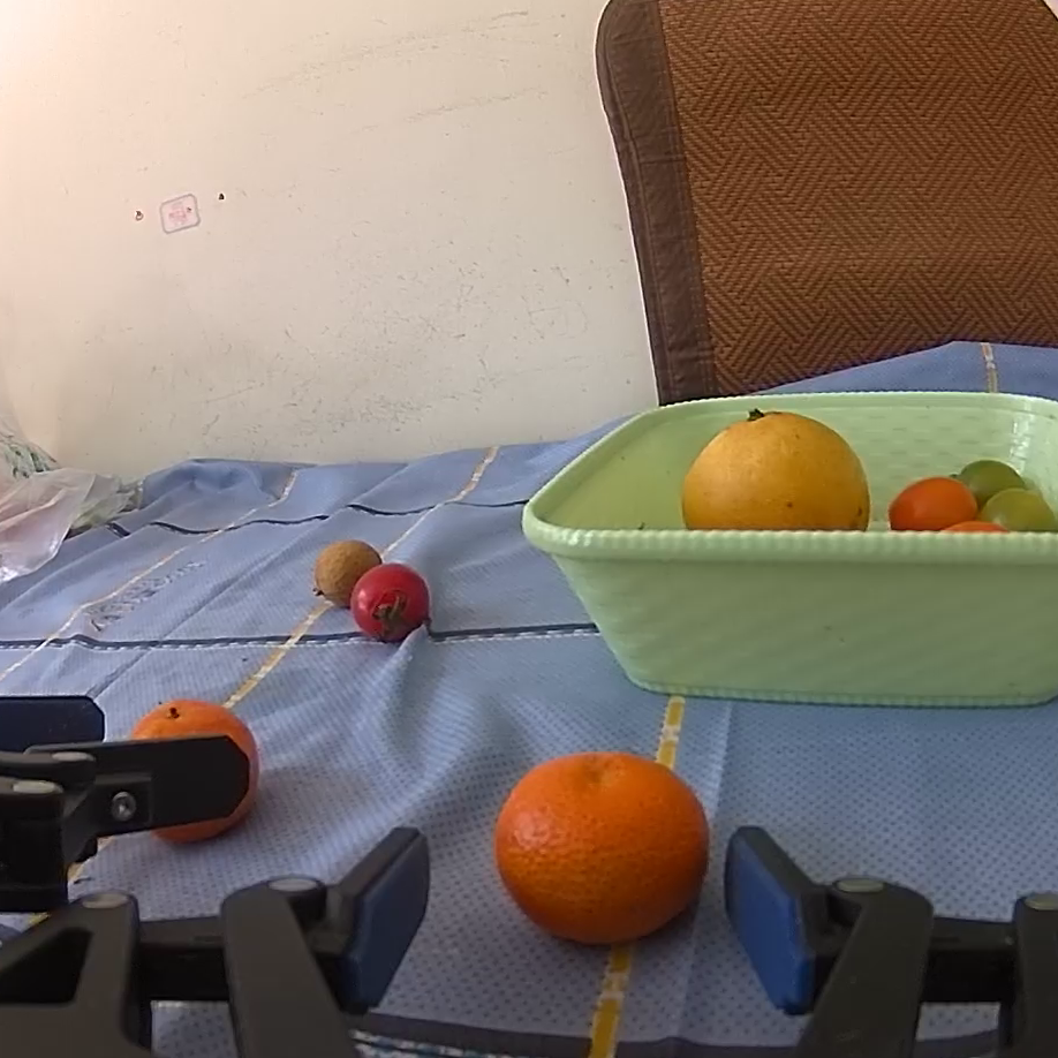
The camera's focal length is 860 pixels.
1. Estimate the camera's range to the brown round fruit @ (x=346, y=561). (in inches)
About 12.9 in.
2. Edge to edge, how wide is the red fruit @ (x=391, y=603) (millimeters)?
About 27 mm.
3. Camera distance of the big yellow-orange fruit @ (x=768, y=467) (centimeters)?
About 25.9 cm.
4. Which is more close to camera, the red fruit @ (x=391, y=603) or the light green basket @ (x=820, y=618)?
The light green basket.
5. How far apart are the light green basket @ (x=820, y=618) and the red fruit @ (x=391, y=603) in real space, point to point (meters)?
About 0.150 m.
